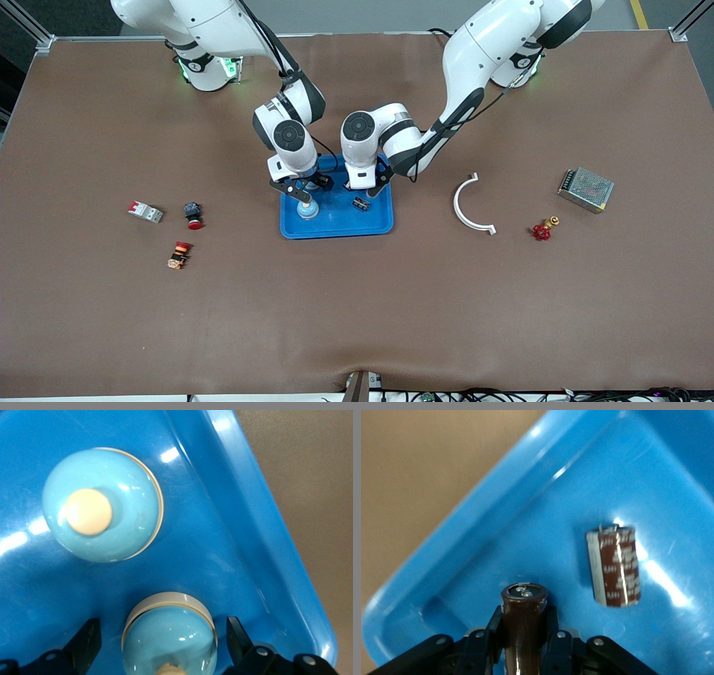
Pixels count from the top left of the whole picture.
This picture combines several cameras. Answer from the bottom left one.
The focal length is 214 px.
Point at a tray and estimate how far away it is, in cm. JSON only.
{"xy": [243, 548], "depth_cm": 13.6}
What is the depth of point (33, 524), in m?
0.132
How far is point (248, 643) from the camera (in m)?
0.115
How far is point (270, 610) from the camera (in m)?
0.150
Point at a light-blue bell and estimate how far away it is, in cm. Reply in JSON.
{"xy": [170, 631], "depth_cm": 12.1}
